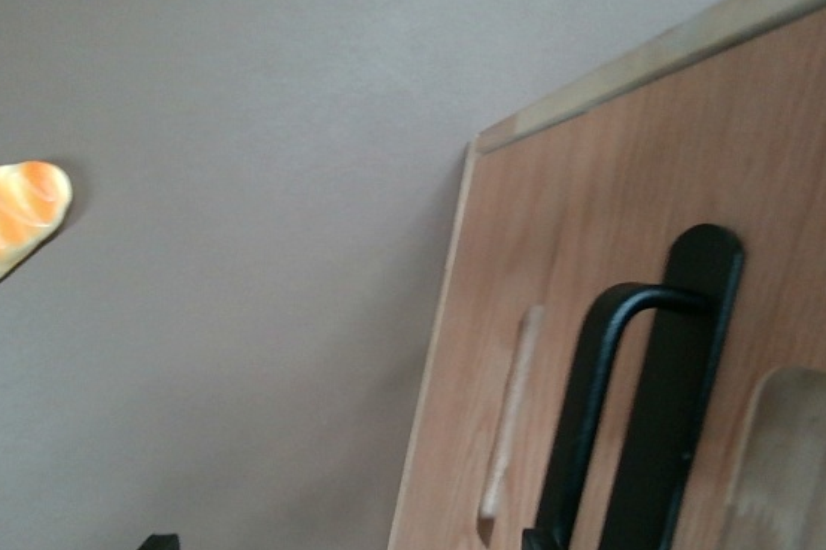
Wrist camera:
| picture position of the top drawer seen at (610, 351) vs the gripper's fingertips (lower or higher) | Higher. |
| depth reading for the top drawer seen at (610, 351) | 16 centimeters. |
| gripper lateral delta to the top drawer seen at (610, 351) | Right: 7 centimeters. |
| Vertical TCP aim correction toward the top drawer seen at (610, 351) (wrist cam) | Up. |
